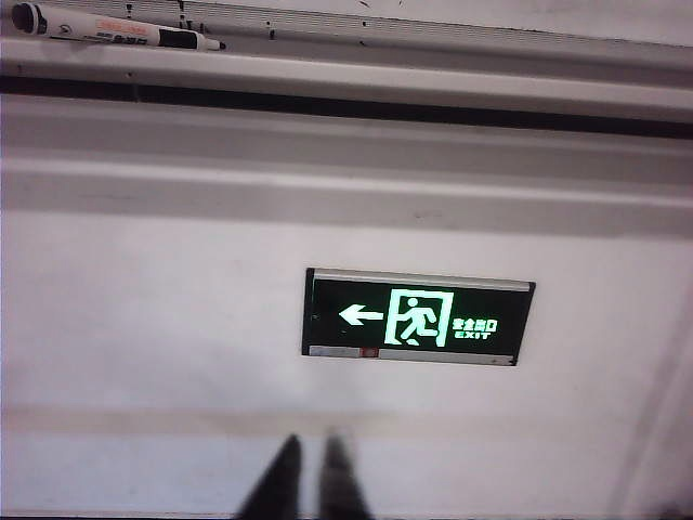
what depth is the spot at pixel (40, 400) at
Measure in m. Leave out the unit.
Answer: 0.614
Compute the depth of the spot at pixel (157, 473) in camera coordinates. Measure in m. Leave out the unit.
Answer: 0.685
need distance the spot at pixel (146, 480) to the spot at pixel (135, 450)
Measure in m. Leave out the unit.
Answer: 0.057
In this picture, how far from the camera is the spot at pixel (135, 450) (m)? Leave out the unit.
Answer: 0.665
